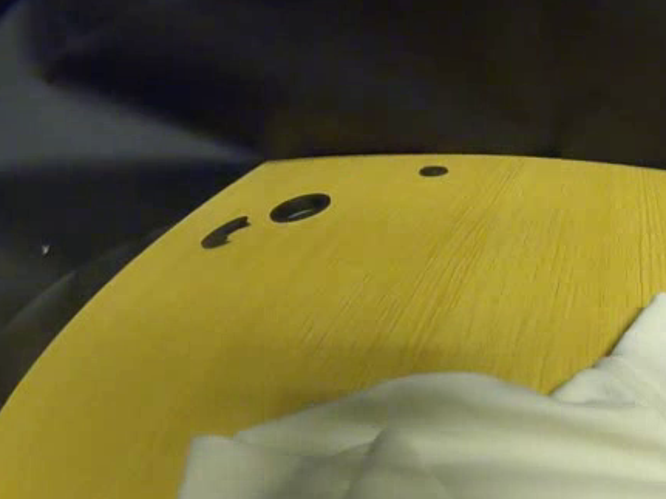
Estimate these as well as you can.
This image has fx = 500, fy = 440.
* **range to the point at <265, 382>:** 0.253m
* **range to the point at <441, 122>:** 0.461m
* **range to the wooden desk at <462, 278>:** 0.285m
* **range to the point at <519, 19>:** 0.353m
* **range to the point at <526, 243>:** 0.305m
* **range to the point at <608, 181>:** 0.369m
